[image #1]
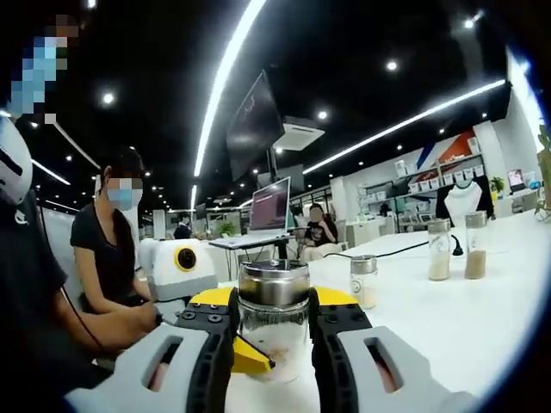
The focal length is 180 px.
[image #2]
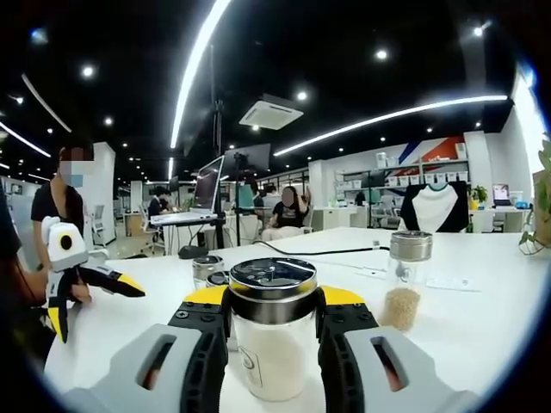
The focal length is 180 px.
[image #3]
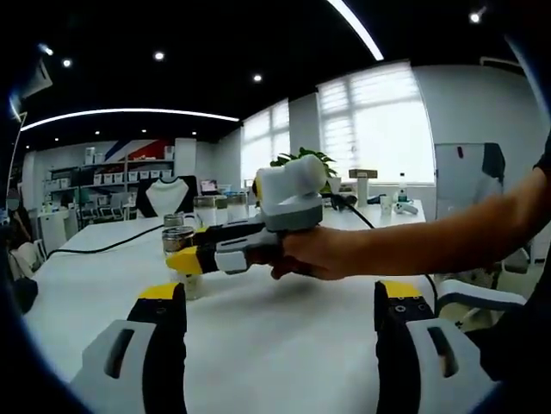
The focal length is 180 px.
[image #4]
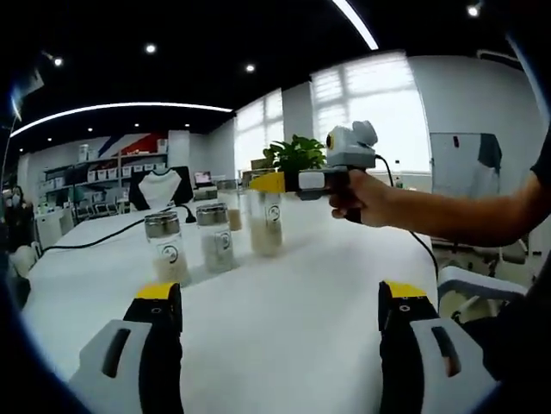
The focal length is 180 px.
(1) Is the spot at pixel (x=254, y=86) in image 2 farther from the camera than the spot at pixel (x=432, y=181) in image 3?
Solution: Yes
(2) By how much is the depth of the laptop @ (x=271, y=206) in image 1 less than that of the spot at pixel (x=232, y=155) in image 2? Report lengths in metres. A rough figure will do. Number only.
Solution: 1.2
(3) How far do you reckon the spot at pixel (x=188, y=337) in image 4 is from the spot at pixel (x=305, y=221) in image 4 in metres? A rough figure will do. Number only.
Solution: 0.4
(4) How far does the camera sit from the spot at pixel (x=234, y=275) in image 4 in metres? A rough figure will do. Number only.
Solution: 0.2
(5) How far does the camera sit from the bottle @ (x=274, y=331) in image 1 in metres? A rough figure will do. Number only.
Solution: 0.1
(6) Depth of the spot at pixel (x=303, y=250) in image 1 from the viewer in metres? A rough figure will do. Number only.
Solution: 2.1
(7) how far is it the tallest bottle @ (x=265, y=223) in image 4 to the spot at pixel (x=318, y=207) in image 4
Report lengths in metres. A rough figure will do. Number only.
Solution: 0.5
